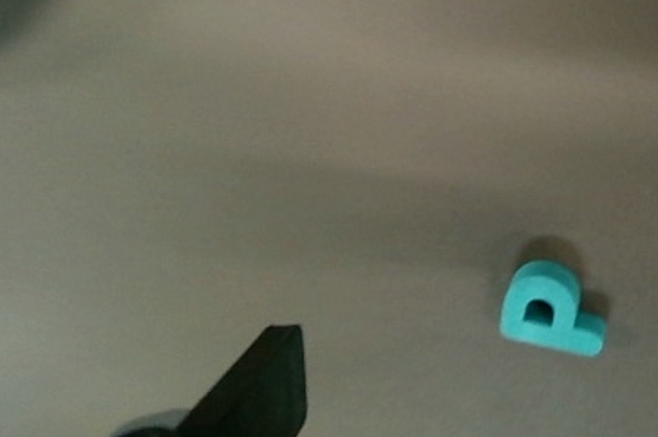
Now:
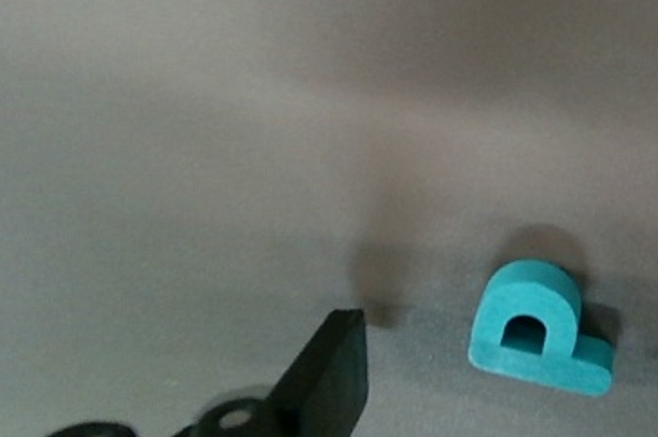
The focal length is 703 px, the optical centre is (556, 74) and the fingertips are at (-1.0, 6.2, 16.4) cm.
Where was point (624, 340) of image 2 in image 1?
[612, 315]
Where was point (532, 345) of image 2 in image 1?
[545, 321]
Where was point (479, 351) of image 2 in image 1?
[508, 325]
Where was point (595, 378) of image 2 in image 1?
[590, 343]
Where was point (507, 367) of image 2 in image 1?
[527, 336]
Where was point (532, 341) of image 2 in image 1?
[545, 318]
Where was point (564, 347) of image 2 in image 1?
[568, 321]
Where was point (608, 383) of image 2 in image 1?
[600, 346]
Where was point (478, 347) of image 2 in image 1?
[506, 323]
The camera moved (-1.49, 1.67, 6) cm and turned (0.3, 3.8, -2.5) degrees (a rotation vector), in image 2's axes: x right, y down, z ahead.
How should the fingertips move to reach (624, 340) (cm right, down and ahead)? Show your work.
In image 1: (612, 315)
Lens distortion: small
Without the rotation = (612, 315) rotated by (-0.3, -3.8, 2.5) degrees = (555, 320)
Shift in x = 555 − 624 = -69 px
Pixels from centre = 555 − 556 = -1 px
Depth = (focal length × move right − pixels from centre × move ahead) ÷ shift = (703 × (-1.49) − (-1) × 6) ÷ (-69) = (-1047.47 − (-6)) ÷ (-69) = -1041.47 ÷ (-69) = 15.1 cm
Right of the camera = (x − centre x) × depth ÷ focal length = (624 − 556) × 15.1 ÷ 703 = 1.5 cm
Down from the camera = (y − centre y) × depth ÷ focal length = (340 − 74) × 15.1 ÷ 703 = 5.7 cm
Offset = (right, down, depth) − fingertips = (1.5, 5.7, 15.1) − (-1.0, 6.2, 16.4) = (2.5, -0.5, -1.3) cm
If I closed now, would that point be between the fingertips? maybe
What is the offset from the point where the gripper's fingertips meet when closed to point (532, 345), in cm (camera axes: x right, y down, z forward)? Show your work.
In image 1: (545, 321)
Lens distortion: small
Without the rotation = (545, 321) rotated by (-0.3, -3.8, 2.5) degrees = (487, 324)
Shift in x = 487 − 532 = -45 px
Pixels from centre = 487 − 556 = -69 px
Depth = (focal length × move right − pixels from centre × move ahead) ÷ shift = (703 × (-1.49) − (-69) × 6) ÷ (-45) = (-1047.47 − (-414)) ÷ (-45) = -633.47 ÷ (-45) = 14.1 cm
Right of the camera = (x − centre x) × depth ÷ focal length = (532 − 556) × 14.1 ÷ 703 = -0.5 cm
Down from the camera = (y − centre y) × depth ÷ focal length = (345 − 74) × 14.1 ÷ 703 = 5.4 cm
Offset = (right, down, depth) − fingertips = (-0.5, 5.4, 14.1) − (-1.0, 6.2, 16.4) = (0.5, -0.8, -2.3) cm
If I closed now, would that point be between the fingertips? yes
